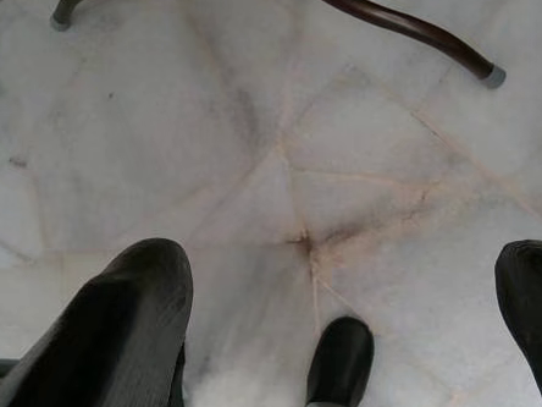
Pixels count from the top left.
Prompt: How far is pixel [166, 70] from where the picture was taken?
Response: about 73.6 cm

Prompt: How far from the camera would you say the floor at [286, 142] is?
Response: about 68.2 cm

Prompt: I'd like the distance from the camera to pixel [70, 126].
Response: about 76.0 cm

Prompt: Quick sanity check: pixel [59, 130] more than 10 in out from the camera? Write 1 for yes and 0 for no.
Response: 1

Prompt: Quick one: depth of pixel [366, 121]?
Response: about 66.4 cm

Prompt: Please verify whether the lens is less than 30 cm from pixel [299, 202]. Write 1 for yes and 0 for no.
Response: 0

